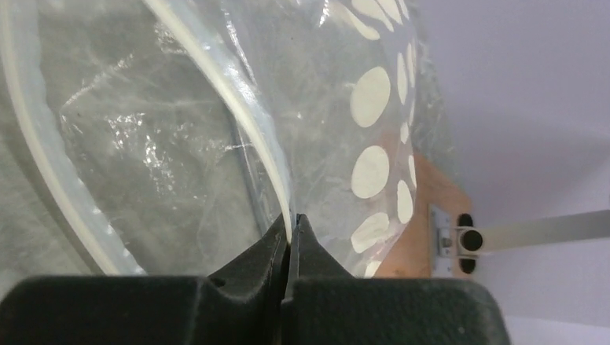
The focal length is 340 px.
What's the distance from my viewpoint to pixel (505, 184), in inches? Answer in JSON.
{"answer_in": 27.4}
Quick one: depth of pixel (170, 90), in inches? Answer in JSON.
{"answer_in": 7.2}
Where along the depth axis is pixel (553, 223), counting from the camera, in inches? Answer in JSON.
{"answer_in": 15.3}
Could you estimate how far pixel (549, 96) is from the camera, in inches? Answer in JSON.
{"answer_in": 22.9}
